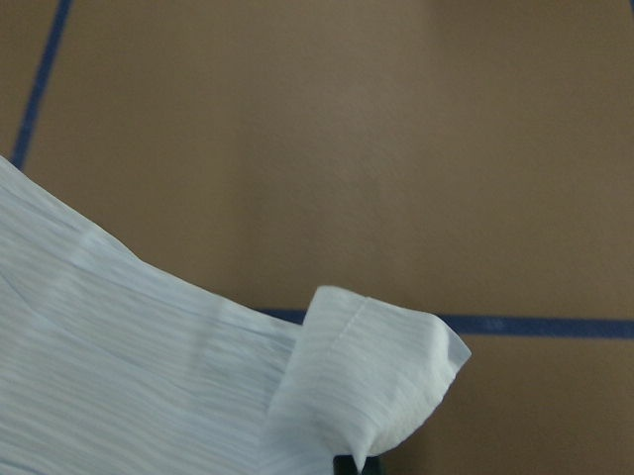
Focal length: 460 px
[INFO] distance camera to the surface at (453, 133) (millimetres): 279
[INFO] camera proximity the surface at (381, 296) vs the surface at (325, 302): surface at (325, 302)
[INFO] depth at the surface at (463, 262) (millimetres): 251
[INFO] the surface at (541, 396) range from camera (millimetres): 225
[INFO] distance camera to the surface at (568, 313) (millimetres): 239
